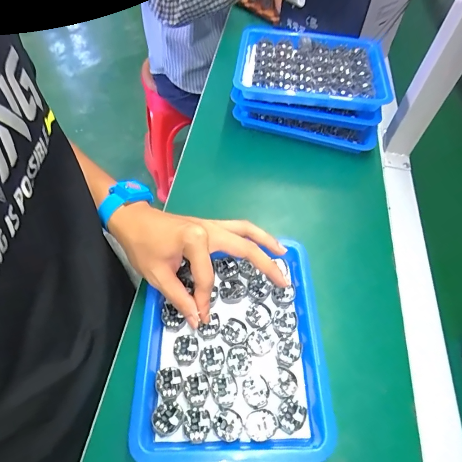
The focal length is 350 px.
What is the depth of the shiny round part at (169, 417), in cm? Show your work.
Edges: (167, 402), (167, 436)
True size ≈ 3.0 cm
Size in the image = 436 - 402 = 34 px
Distance = focal length * true size / size in the image = 350 * 3.0 / 34 = 30.9 cm
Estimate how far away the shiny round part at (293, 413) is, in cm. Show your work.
Edges: (291, 397), (291, 434)
True size ≈ 3.4 cm
Size in the image = 434 - 397 = 37 px
Distance = focal length * true size / size in the image = 350 * 3.4 / 37 = 32.2 cm
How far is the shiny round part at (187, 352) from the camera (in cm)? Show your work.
Edges: (186, 334), (186, 365)
True size ≈ 3.1 cm
Size in the image = 365 - 334 = 31 px
Distance = focal length * true size / size in the image = 350 * 3.1 / 31 = 35.0 cm
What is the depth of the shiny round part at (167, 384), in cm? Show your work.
Edges: (169, 367), (169, 400)
True size ≈ 3.2 cm
Size in the image = 400 - 367 = 33 px
Distance = focal length * true size / size in the image = 350 * 3.2 / 33 = 33.9 cm
